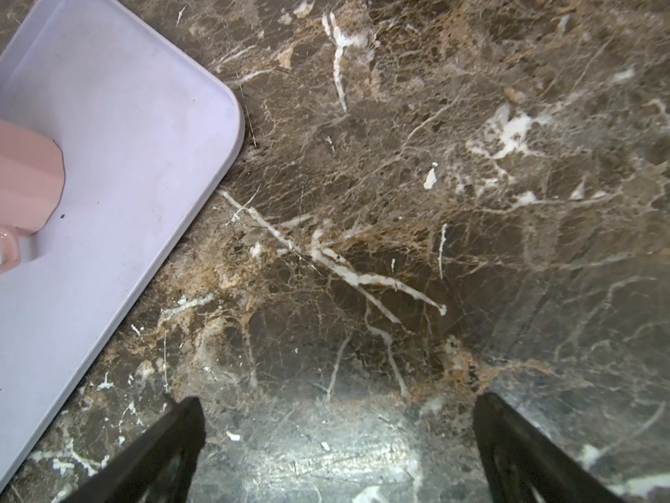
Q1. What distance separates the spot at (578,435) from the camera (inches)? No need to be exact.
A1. 5 in

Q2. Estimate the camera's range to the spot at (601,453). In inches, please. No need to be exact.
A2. 5 in

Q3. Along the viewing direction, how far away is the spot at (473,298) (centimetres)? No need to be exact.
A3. 14 cm

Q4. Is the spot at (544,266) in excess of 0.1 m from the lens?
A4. Yes

